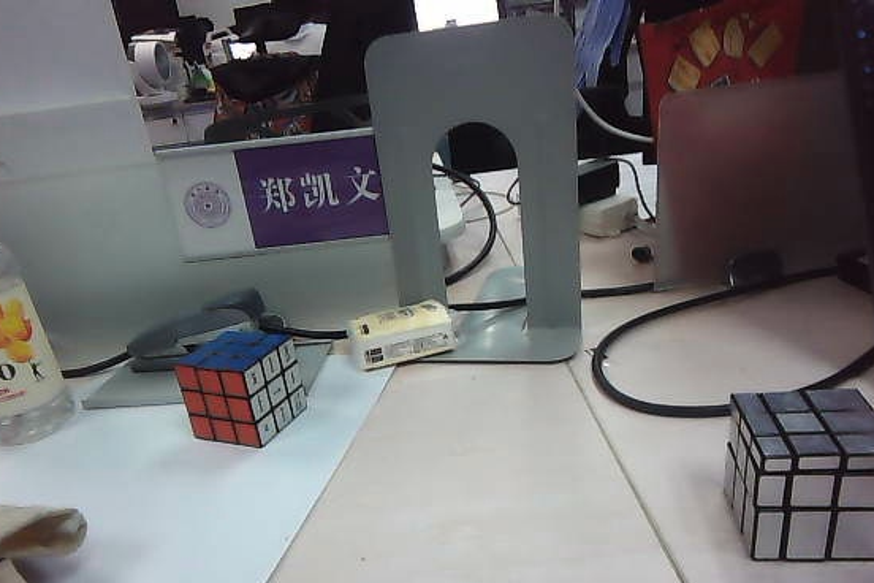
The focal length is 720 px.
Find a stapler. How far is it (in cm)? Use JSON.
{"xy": [155, 349], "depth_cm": 60.7}
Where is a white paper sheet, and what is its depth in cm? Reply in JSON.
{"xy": [193, 522], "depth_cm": 41.2}
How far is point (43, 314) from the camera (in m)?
0.63
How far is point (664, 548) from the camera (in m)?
0.34
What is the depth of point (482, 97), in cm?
51.6
